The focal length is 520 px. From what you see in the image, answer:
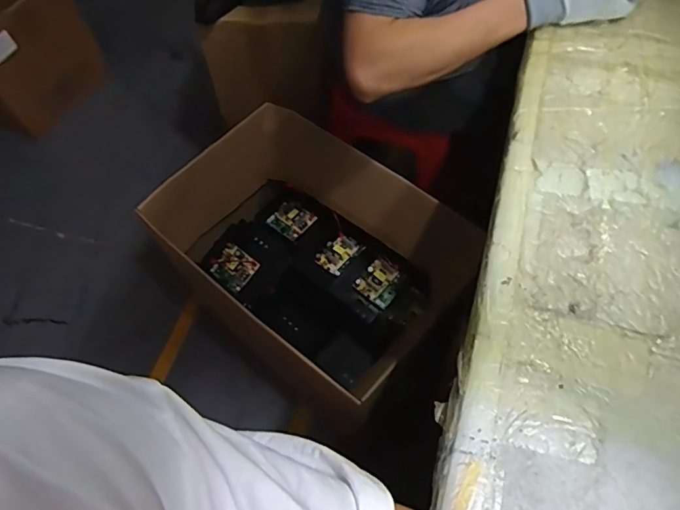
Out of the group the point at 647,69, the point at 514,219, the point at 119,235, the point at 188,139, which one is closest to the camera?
the point at 514,219

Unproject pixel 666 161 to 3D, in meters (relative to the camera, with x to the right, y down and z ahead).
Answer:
(0.356, -0.102, 0.564)

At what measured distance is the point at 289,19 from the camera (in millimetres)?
1095

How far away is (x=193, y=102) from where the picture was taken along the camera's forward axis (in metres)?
1.65

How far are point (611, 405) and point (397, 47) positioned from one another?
48.5cm

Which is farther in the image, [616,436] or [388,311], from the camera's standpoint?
[388,311]

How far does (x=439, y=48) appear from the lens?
67.5 cm

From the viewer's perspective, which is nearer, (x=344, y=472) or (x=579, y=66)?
(x=344, y=472)

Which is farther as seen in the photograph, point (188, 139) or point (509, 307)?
point (188, 139)

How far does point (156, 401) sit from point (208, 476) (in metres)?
0.05

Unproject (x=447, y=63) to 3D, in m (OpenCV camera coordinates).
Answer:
(0.143, -0.256, 0.689)

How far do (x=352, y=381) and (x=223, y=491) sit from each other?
0.85 metres

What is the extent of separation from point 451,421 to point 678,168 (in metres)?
0.38

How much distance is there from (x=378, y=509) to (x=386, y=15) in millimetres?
587

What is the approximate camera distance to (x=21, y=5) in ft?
5.13

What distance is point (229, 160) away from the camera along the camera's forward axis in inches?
45.72

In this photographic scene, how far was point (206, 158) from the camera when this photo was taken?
3.680 ft

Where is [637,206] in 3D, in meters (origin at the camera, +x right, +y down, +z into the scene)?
(0.309, -0.050, 0.538)

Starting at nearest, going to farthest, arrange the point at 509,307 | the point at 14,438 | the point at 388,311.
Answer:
1. the point at 14,438
2. the point at 509,307
3. the point at 388,311

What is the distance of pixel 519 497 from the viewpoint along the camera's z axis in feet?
1.33

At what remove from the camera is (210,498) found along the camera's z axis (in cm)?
25.5

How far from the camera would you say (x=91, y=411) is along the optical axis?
9.22 inches

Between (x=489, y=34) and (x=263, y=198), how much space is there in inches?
29.87
